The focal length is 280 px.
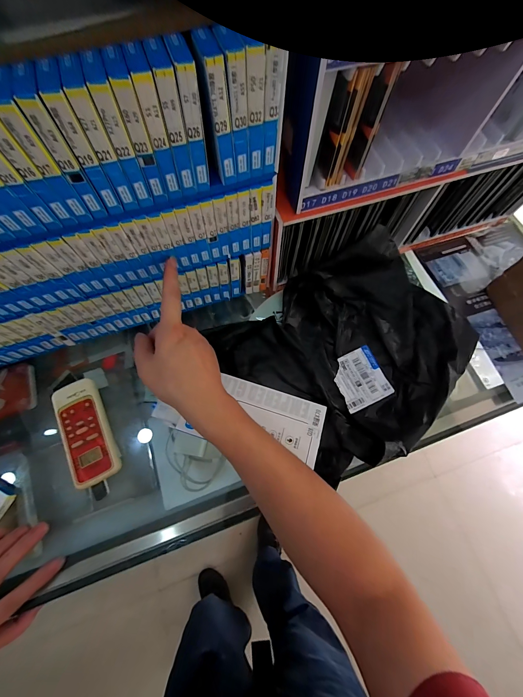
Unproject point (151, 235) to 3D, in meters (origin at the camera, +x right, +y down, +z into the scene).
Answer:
(-0.111, -0.114, 0.276)

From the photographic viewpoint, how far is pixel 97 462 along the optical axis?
336mm

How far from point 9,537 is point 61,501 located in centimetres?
29.2

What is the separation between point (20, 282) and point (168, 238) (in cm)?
15.0

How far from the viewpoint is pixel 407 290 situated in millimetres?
410

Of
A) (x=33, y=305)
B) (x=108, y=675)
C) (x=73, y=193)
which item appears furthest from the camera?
(x=108, y=675)

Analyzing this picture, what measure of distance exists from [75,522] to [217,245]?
2.017ft

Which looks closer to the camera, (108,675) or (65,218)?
(65,218)

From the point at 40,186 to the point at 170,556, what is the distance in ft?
4.751

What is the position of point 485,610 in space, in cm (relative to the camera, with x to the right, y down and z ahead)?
(85.7, 100.3, 105.7)

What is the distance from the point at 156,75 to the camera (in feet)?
0.553

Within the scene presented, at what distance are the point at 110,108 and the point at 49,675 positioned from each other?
1.714 meters

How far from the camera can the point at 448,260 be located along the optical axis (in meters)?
0.470

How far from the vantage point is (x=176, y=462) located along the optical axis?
23.95 inches

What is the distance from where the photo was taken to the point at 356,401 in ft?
1.243

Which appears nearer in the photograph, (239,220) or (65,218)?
(65,218)

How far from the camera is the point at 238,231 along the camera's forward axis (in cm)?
31.3

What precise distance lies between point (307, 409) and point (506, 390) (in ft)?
0.942

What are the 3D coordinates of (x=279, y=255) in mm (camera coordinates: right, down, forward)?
(25, -125, 370)

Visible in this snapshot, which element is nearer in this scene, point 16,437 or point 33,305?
point 33,305

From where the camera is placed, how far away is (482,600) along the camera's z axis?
106.9cm

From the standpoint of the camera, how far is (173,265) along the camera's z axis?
0.307 m

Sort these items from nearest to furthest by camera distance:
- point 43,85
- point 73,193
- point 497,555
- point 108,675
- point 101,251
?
point 43,85
point 73,193
point 101,251
point 108,675
point 497,555
